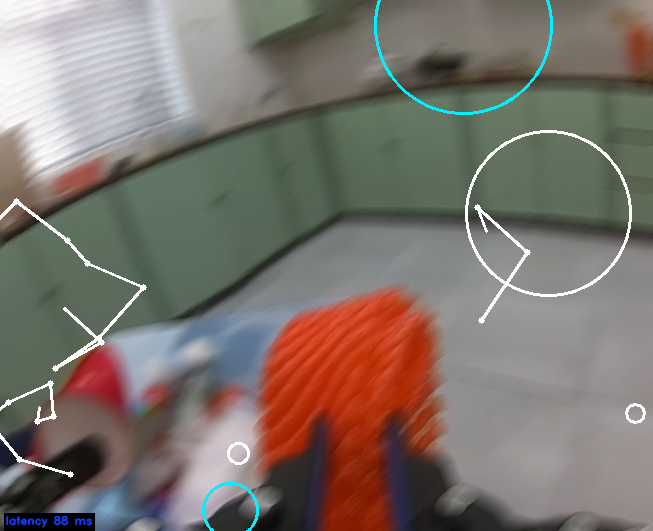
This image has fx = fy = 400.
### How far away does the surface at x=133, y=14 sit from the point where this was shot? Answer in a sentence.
I'd estimate 1.88 m.

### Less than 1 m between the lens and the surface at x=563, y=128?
no

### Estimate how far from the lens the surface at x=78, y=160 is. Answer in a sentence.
That's 1.81 m.

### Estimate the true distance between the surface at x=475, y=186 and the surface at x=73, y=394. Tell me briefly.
Roughly 2.12 m.

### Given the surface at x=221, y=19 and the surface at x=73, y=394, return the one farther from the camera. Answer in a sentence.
The surface at x=221, y=19 is further away.

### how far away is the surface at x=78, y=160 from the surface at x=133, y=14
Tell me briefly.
Around 0.99 m.

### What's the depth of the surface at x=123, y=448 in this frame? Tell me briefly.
Somewhere near 0.16 m.

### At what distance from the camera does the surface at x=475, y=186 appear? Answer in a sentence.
The depth is 2.00 m.

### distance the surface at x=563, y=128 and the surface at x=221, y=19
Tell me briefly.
2.28 m

